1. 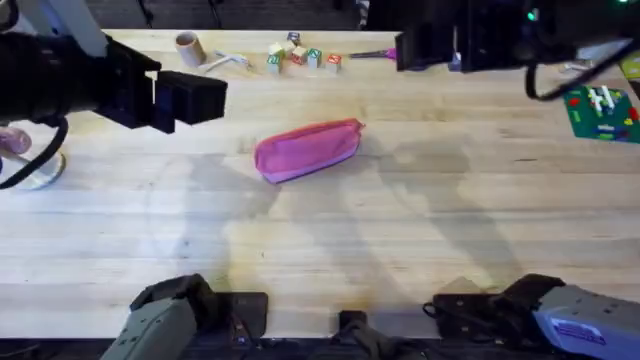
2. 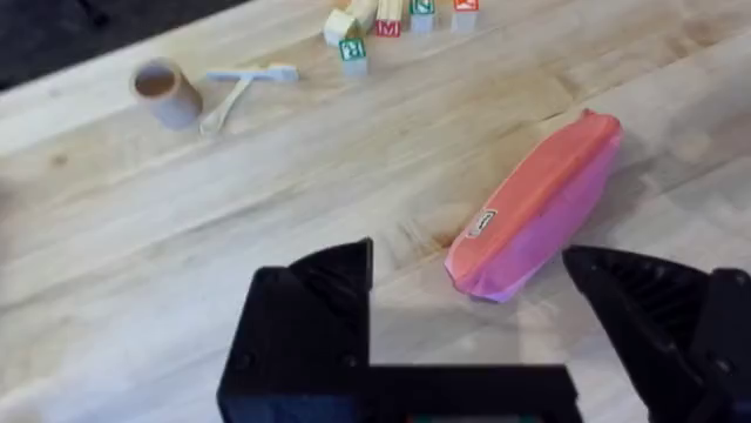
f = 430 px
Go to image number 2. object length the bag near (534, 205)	8.8 inches
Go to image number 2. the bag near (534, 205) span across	3.2 inches
